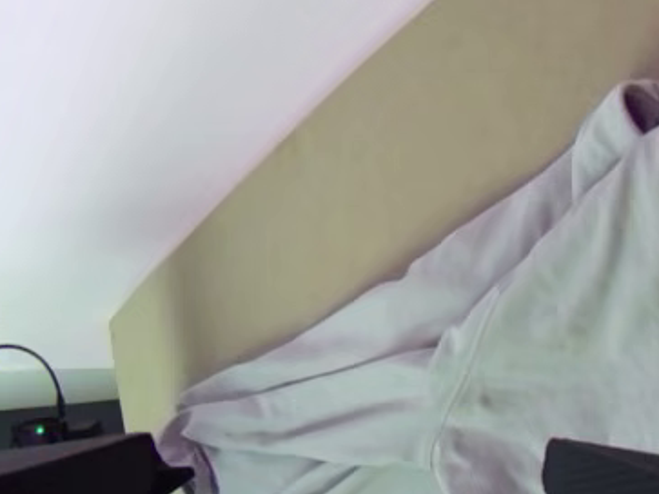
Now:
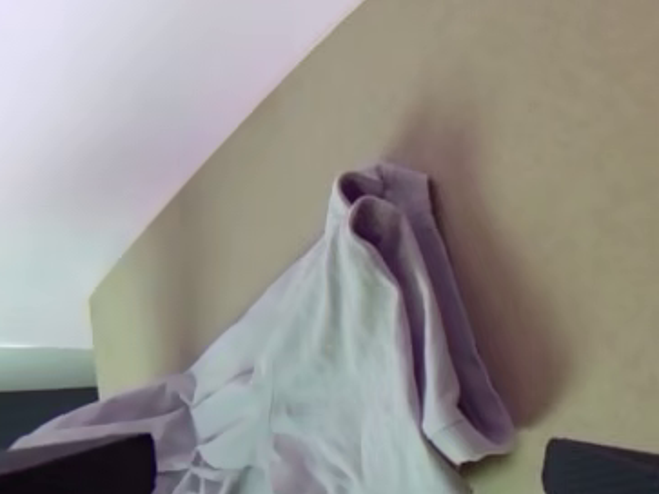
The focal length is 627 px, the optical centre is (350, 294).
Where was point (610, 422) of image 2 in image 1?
hidden
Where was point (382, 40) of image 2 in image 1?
[399, 86]
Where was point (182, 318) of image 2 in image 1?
[207, 347]
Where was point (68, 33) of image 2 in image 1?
[84, 83]
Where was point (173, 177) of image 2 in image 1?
[191, 207]
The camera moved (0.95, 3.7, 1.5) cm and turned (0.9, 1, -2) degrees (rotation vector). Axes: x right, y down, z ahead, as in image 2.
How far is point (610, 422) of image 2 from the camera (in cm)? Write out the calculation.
Match in image 1: hidden, so can't triangulate
Estimated depth ≈ 26.8 cm
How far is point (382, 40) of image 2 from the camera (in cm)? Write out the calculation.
Match in image 1: (399, 86)
Lens distortion: too large to triangulate
Estimated depth ≈ 39.3 cm
